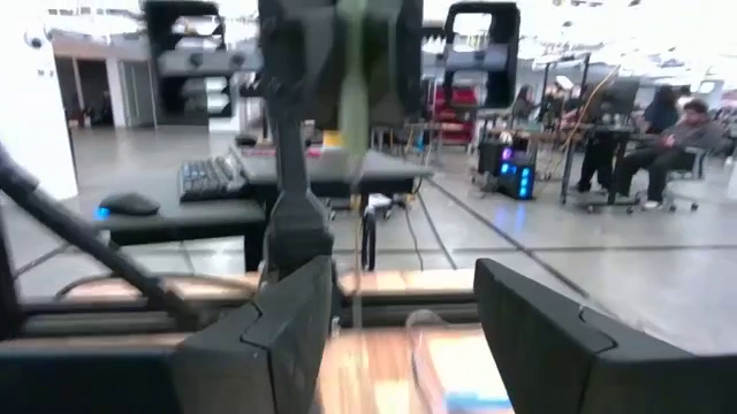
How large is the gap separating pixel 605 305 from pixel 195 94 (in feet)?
9.221

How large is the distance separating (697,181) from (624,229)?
6.440 ft

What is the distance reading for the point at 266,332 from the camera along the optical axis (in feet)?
0.209

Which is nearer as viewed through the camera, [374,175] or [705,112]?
[374,175]

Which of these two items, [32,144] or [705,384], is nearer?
[705,384]

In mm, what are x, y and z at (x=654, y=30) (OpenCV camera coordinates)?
(3289, -2048, 4288)

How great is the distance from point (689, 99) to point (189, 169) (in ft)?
17.658

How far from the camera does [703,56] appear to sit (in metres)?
4.323

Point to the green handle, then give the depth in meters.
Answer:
[354,101], 0.140 meters

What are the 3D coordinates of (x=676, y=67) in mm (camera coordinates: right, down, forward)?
(3620, -1659, 4384)

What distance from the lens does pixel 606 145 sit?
448.5cm

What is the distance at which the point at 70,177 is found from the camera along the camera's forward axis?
3658 millimetres

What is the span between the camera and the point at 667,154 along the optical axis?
437.6 cm

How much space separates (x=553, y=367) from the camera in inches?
2.64

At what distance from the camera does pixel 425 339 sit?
0.509m

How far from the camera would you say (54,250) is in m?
2.731

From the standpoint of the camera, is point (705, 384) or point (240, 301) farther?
point (240, 301)

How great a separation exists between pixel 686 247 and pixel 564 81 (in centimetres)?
230.3
